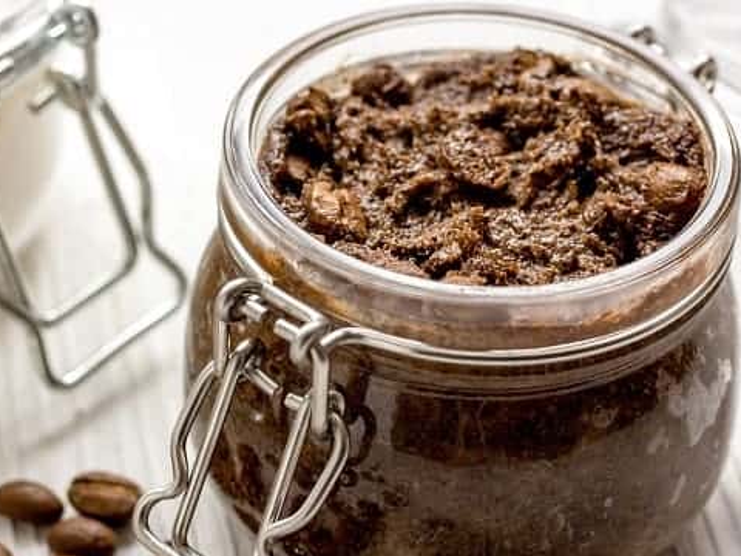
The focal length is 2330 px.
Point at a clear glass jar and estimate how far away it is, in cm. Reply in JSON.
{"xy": [454, 372], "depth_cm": 32.4}
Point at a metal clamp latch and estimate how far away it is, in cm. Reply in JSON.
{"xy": [218, 394], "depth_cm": 33.3}
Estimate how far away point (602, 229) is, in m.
0.338
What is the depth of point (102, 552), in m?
0.376
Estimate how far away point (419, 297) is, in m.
0.319
